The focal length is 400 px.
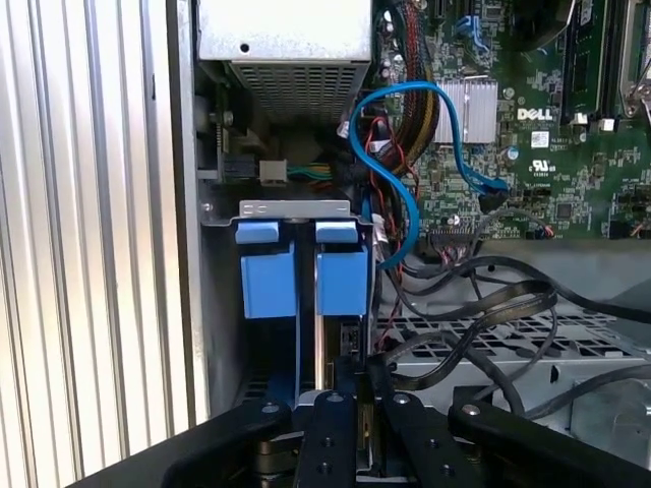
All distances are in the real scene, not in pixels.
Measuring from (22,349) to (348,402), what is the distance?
0.319 m

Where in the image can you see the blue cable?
[413, 217]

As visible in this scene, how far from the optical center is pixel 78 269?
1.013 ft

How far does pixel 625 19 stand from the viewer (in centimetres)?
28.0

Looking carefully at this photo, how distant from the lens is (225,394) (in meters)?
0.201

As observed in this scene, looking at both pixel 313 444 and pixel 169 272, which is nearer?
pixel 313 444

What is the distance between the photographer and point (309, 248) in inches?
6.84

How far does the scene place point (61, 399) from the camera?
0.321 meters

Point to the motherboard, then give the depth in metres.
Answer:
[549, 122], 0.294 metres

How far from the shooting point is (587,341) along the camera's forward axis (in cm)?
26.4

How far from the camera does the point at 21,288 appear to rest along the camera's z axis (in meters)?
0.309

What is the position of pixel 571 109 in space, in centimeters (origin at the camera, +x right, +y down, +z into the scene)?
(17.6, -10.0, 28.4)

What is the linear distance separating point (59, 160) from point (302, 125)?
186mm

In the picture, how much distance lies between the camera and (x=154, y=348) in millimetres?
319

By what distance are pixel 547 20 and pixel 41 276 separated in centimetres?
38.6

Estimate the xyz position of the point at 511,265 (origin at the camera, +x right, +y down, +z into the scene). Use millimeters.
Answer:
(147, 13, 317)

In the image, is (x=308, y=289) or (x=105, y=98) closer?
(x=308, y=289)

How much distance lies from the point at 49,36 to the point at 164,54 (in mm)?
81
